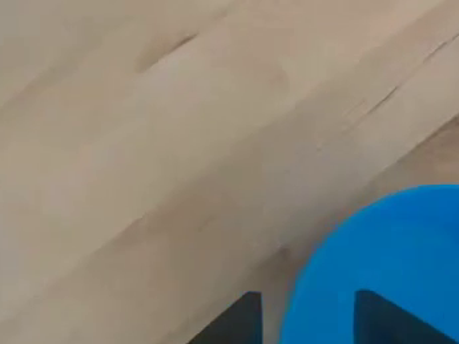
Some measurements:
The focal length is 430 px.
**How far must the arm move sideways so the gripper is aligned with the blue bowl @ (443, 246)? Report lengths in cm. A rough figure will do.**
6 cm to the right

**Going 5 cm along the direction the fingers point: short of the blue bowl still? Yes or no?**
yes

